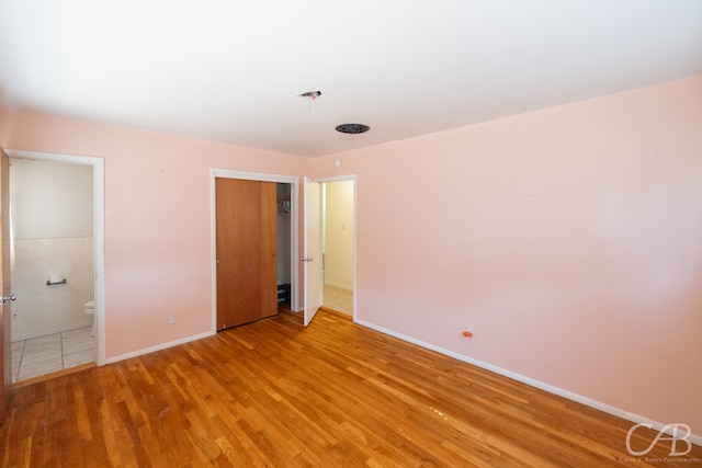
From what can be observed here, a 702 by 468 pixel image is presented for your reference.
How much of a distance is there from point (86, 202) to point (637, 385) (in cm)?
581

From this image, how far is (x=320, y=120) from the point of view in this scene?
2766 mm

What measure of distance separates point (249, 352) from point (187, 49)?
2842 mm

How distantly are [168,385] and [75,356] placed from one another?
1370 mm

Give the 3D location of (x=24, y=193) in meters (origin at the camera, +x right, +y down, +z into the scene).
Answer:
(-3.70, -0.46, 3.48)

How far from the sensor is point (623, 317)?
2.25m

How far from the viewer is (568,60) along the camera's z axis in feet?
5.68

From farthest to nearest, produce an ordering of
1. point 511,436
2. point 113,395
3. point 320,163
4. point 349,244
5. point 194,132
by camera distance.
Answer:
point 349,244 → point 320,163 → point 194,132 → point 113,395 → point 511,436

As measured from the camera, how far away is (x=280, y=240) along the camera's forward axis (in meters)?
5.24

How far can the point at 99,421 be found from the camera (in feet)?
7.25

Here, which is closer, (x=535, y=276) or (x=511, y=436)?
(x=511, y=436)

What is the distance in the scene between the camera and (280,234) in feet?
17.1

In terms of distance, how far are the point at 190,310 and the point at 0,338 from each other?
1565mm

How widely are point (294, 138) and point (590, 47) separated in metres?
2.65

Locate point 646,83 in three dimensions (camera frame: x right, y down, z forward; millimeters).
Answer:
(1957, -995, 2029)

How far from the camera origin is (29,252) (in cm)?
353

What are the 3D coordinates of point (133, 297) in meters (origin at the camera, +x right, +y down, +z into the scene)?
(-2.25, 0.66, 3.17)

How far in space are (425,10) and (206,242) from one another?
10.9 feet

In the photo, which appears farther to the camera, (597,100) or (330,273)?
(330,273)

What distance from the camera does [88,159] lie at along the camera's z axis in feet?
9.42

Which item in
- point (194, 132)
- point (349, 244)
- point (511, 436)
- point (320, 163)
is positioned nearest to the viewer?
point (511, 436)

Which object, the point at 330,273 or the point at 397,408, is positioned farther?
the point at 330,273

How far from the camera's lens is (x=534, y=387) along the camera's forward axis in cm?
266
